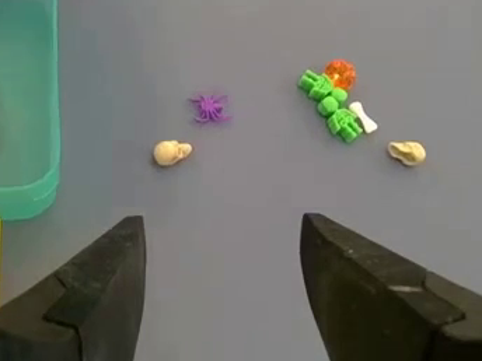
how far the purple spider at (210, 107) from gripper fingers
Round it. around 21 centimeters
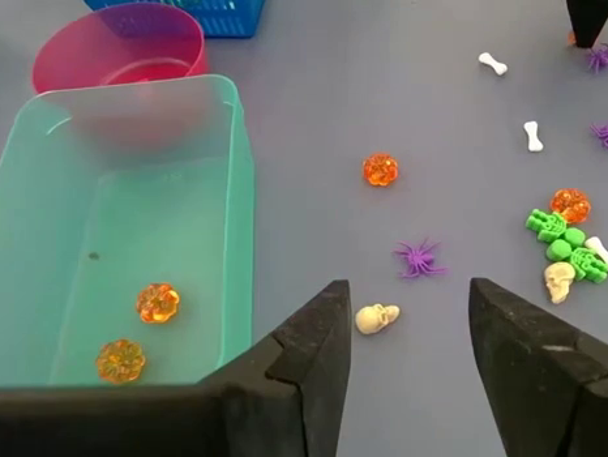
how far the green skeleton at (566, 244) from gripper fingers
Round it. around 18 centimeters
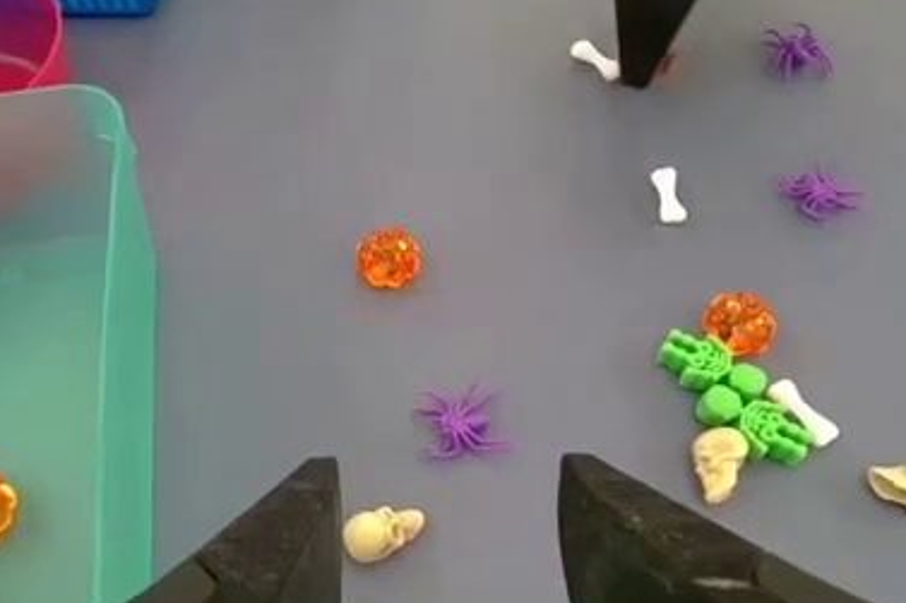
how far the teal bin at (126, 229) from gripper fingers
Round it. around 18 centimeters
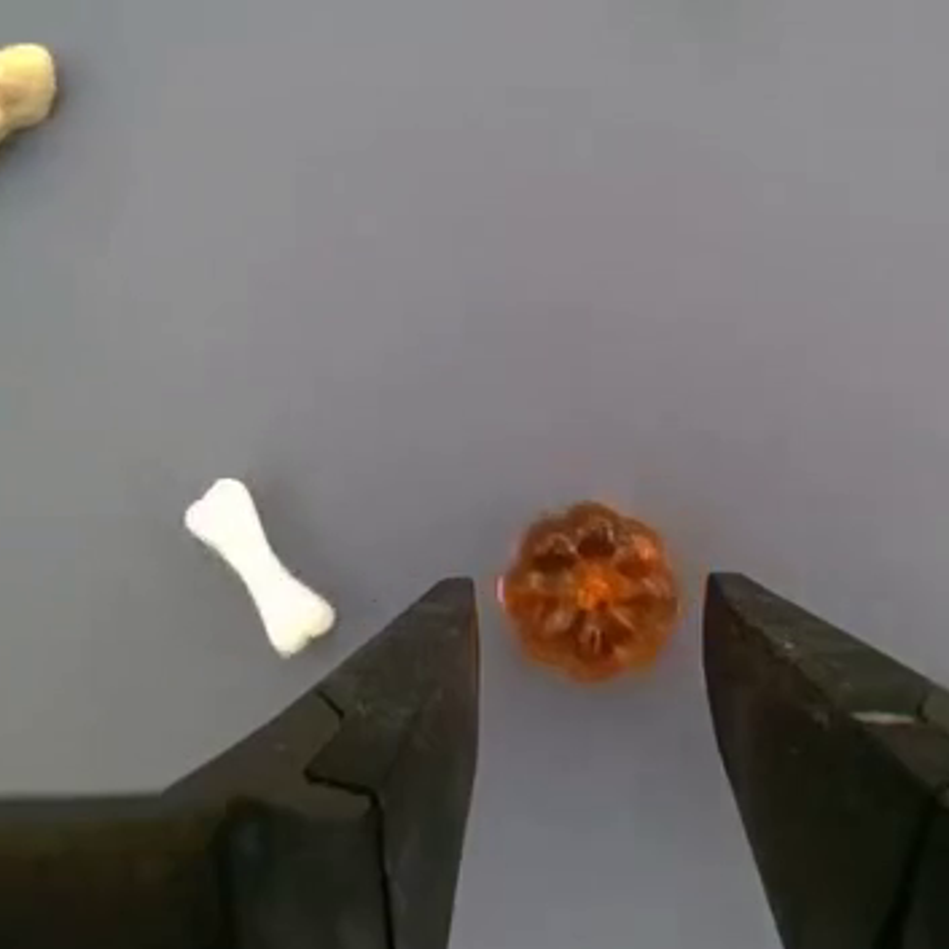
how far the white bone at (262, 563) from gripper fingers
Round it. around 5 centimeters
